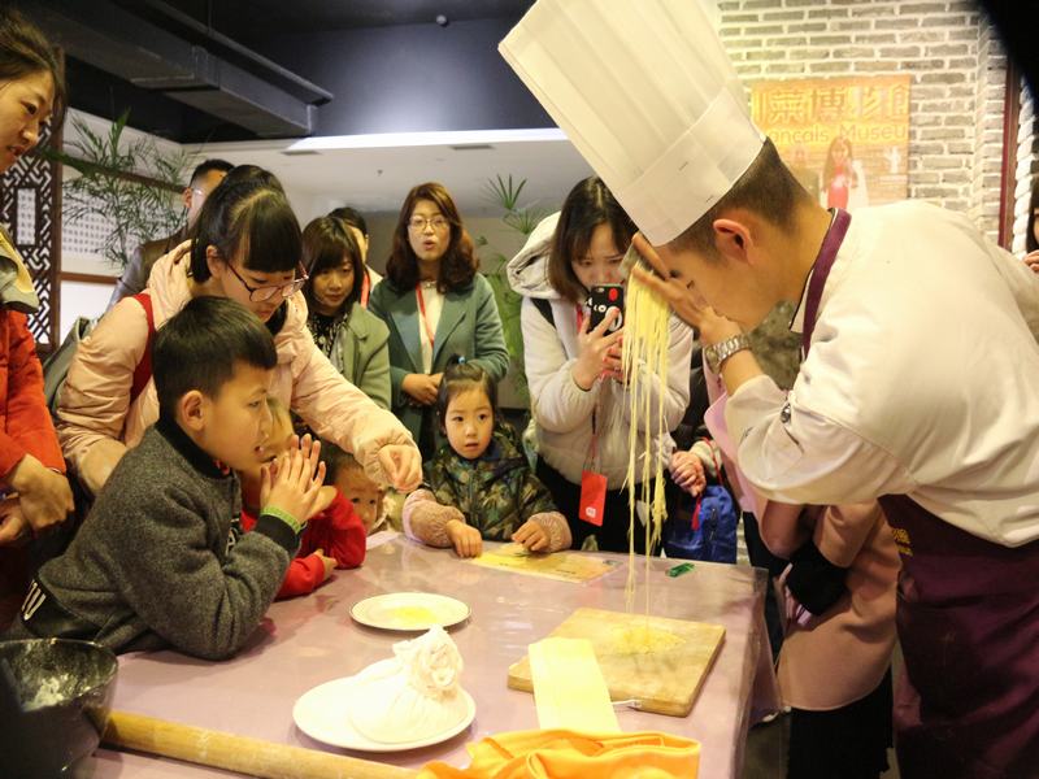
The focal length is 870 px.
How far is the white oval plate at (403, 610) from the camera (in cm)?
167.7
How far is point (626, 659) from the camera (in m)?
1.456
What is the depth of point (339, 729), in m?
1.177
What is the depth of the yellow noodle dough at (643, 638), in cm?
155.5
